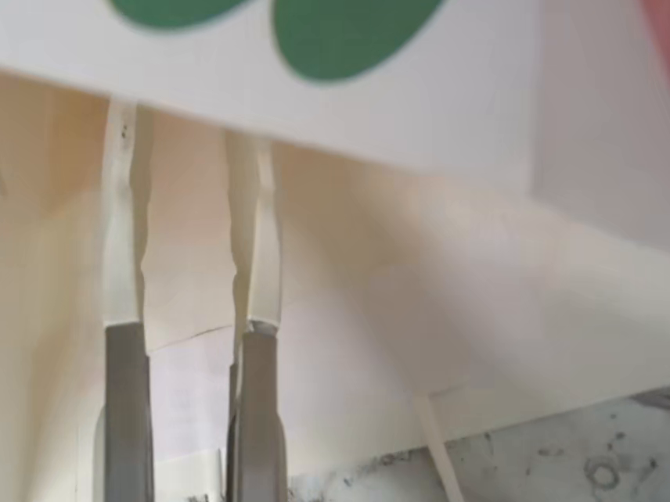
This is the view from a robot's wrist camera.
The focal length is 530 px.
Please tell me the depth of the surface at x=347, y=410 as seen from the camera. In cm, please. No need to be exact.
approx. 16 cm

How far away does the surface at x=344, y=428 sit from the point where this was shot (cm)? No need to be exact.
approx. 16 cm

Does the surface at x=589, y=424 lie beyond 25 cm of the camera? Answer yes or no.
no

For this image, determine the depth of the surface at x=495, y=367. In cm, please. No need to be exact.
approx. 15 cm

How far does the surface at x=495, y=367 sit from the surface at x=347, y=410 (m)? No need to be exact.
approx. 0.04 m

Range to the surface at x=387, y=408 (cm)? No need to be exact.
approx. 16 cm

